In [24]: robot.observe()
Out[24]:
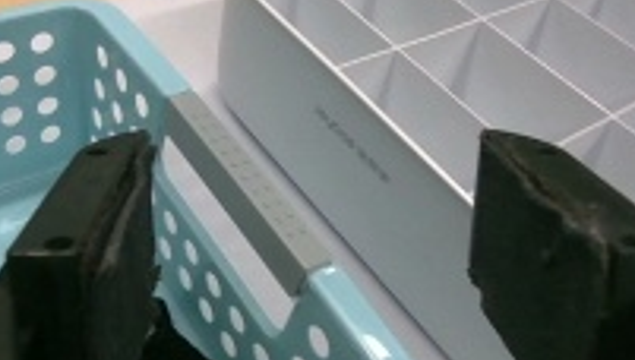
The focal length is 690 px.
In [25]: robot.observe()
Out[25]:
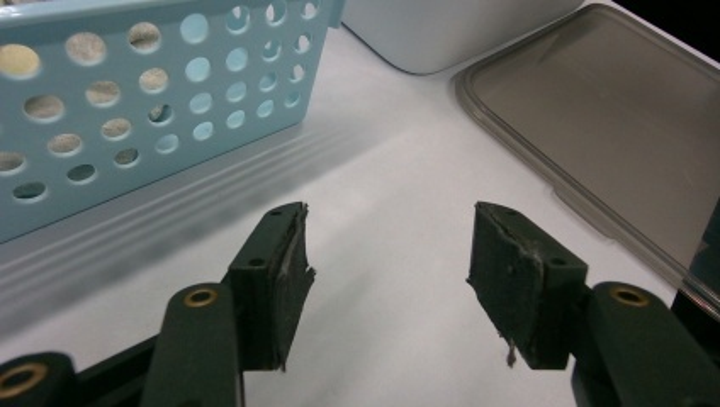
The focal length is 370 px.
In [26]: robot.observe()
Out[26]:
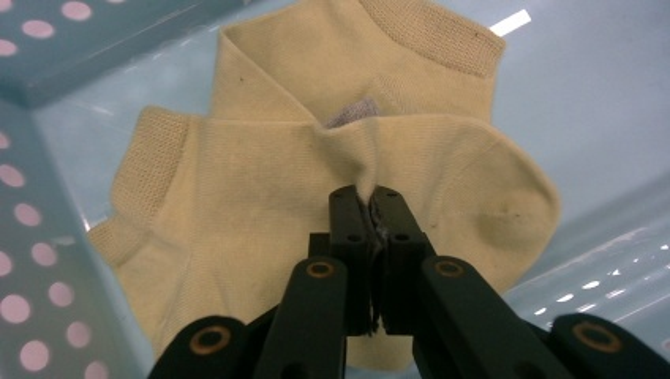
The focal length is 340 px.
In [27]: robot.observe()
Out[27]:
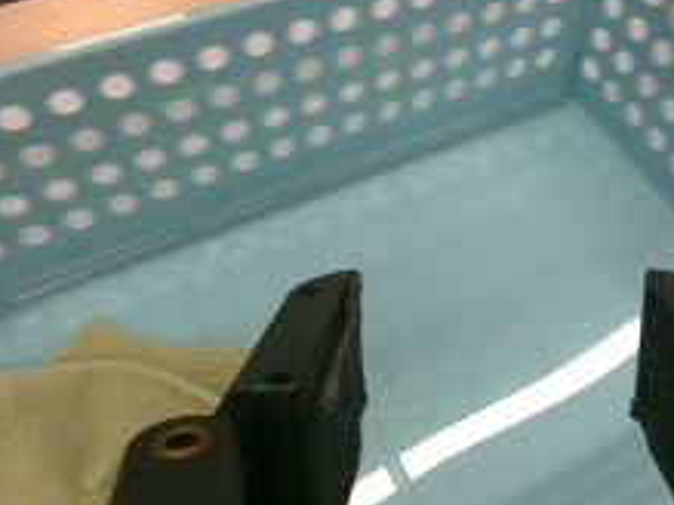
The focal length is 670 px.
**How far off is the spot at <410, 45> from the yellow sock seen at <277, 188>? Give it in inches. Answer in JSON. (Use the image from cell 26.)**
{"result_in": 3}

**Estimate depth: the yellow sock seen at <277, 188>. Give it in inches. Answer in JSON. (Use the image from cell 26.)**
{"result_in": 4}

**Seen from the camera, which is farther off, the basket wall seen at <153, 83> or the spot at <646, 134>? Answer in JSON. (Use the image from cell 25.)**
{"result": "spot at <646, 134>"}

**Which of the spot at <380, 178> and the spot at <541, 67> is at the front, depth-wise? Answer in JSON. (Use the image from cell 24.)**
{"result": "spot at <380, 178>"}

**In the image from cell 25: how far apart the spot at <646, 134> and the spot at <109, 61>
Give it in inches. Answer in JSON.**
{"result_in": 13}

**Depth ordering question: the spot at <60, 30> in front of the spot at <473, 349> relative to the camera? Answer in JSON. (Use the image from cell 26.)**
{"result": false}

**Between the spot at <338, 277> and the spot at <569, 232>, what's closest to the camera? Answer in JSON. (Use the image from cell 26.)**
{"result": "spot at <338, 277>"}

